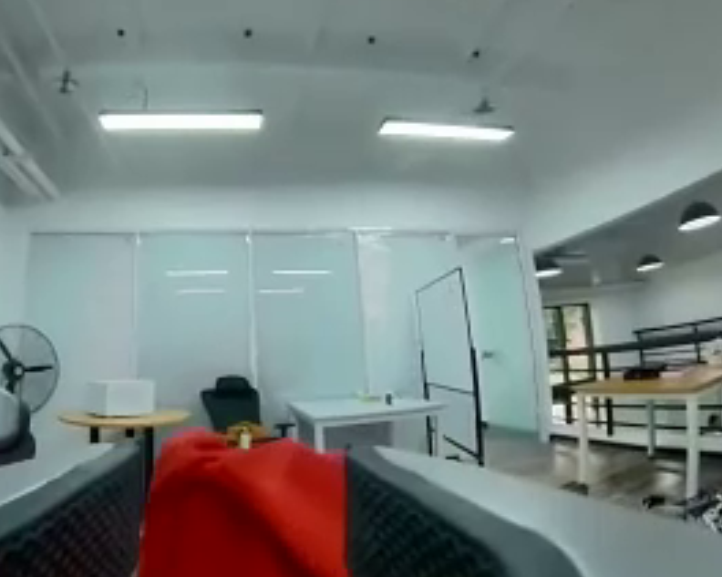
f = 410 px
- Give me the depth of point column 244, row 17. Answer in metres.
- About 2.720 metres.
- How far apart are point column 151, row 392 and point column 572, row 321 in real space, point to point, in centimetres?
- About 611.1 centimetres.
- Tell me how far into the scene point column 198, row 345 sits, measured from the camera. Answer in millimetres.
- About 3601 millimetres.
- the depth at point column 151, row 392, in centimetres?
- About 297.9 centimetres.
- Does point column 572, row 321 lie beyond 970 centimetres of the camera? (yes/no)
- No.
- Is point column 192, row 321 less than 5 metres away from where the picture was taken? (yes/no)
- Yes.
